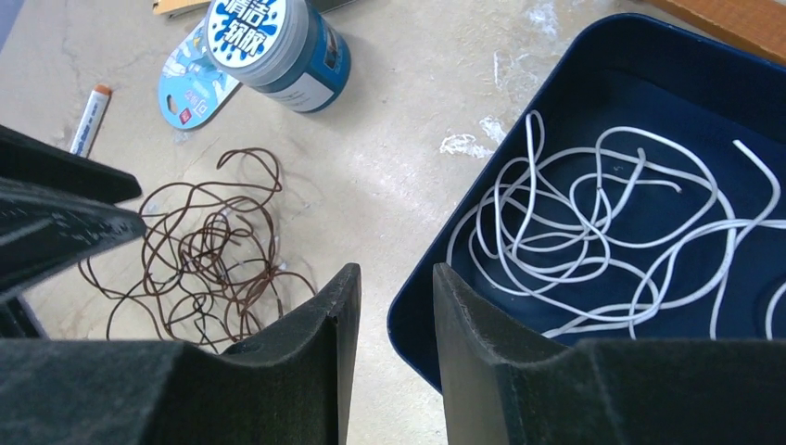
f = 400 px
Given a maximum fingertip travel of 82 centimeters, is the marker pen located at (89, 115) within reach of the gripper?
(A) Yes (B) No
(A) Yes
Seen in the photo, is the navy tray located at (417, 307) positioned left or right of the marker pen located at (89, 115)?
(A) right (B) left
(A) right
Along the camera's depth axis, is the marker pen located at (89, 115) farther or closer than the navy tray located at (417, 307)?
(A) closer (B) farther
(B) farther
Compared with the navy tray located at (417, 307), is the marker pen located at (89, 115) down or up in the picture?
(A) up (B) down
(A) up
